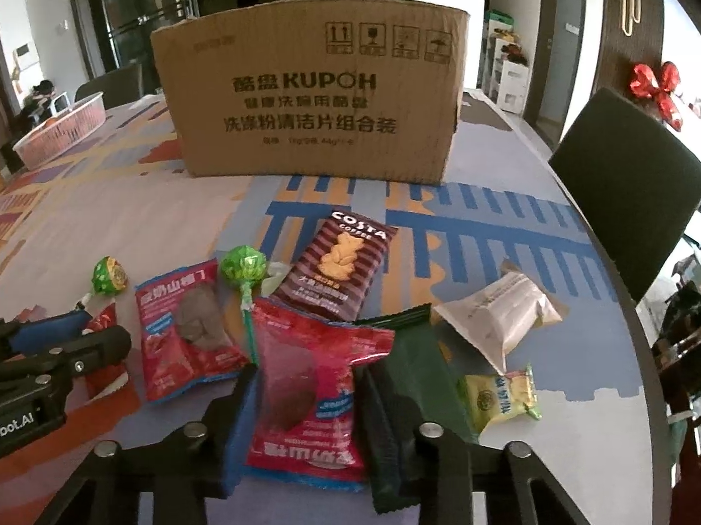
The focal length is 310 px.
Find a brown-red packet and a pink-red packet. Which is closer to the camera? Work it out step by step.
Brown-red packet: at (328, 283), depth ≈ 15.9 cm
Pink-red packet: at (308, 355), depth ≈ 11.0 cm
Depths: 11.0 < 15.9
Answer: pink-red packet
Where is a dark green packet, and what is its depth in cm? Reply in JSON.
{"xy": [417, 373], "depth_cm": 12.6}
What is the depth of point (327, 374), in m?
0.11
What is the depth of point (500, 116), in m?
0.37
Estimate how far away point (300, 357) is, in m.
0.11
